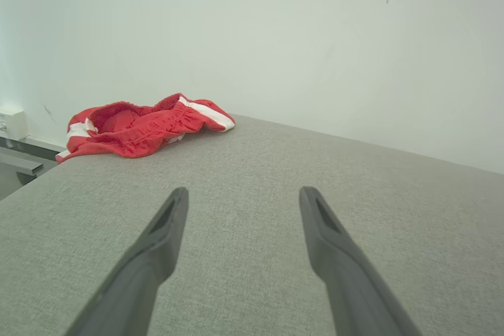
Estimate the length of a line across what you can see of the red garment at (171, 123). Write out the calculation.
Actual size ≈ 24.3 cm
Edge pixels: (69, 138), (228, 115)
Apparent size = √((228 - 69)² + (138 - 115)²) = 161 px
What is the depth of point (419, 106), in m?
0.61
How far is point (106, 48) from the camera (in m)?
0.71
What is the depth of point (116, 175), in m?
0.33
